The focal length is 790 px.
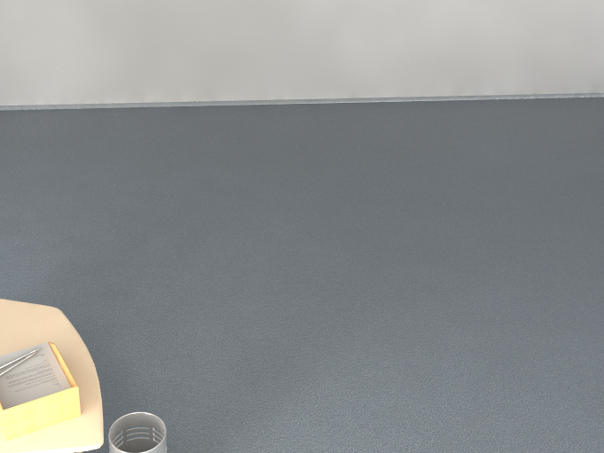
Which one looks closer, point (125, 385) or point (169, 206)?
point (125, 385)

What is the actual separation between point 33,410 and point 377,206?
10.9 ft

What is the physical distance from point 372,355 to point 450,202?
70.5 inches

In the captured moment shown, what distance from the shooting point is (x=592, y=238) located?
509 centimetres

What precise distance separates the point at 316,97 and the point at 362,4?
0.89 metres

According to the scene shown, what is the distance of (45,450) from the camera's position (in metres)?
2.30

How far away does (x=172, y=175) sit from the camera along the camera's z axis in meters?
5.50

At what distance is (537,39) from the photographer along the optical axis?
7032 mm

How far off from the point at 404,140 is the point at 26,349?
13.9 feet

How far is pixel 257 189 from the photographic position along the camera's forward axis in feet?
17.7

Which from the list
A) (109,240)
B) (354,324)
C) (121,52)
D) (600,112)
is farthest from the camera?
(600,112)

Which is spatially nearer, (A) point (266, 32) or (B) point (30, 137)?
(B) point (30, 137)

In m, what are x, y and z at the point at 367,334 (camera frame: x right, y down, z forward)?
(0.33, 0.55, 4.07)

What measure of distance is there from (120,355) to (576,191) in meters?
3.48

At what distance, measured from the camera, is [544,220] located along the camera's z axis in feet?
17.2

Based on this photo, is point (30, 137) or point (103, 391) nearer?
point (103, 391)

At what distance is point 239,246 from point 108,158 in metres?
1.54

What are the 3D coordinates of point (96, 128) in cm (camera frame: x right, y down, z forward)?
(-163, -78, 613)

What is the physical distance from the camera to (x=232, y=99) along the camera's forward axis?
22.1 ft

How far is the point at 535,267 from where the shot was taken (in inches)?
187

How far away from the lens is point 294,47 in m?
6.60

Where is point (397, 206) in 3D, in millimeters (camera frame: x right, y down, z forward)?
(639, -132, 5292)

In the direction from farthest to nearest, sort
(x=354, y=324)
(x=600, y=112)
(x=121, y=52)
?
(x=600, y=112), (x=121, y=52), (x=354, y=324)
